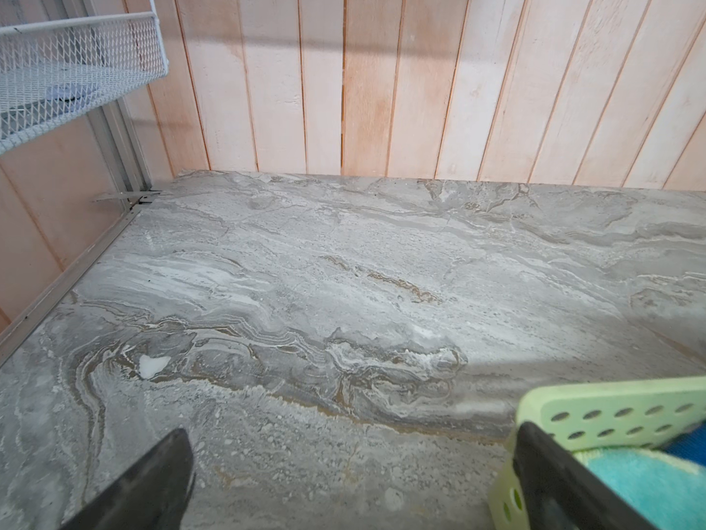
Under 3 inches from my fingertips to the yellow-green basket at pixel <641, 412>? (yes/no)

no

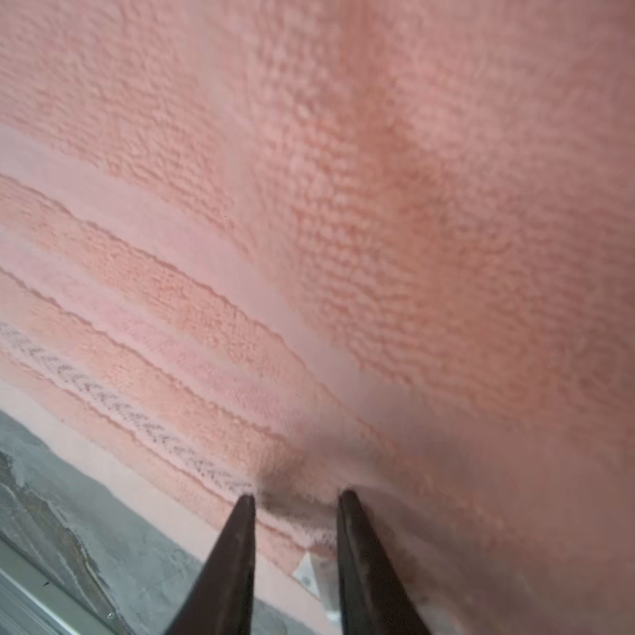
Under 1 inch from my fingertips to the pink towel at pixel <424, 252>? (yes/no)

no

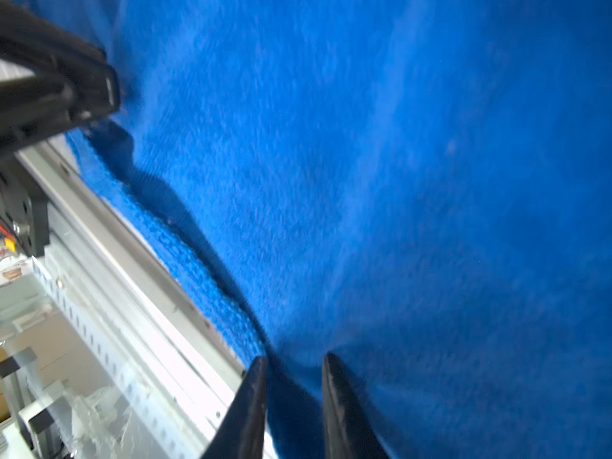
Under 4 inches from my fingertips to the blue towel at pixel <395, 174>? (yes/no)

yes

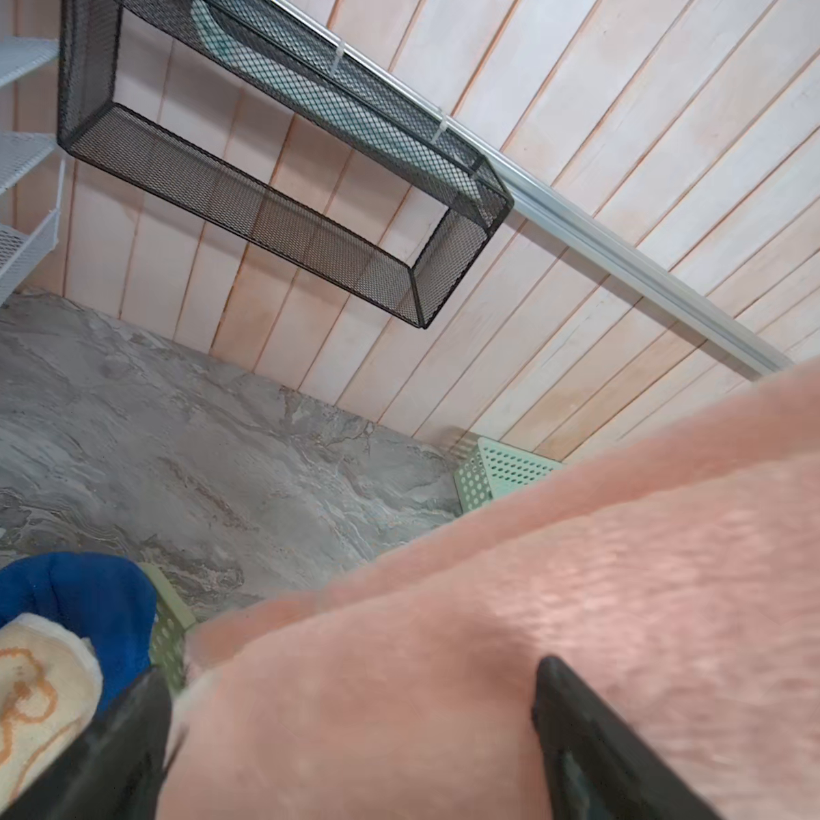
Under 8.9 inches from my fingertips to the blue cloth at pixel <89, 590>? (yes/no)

no

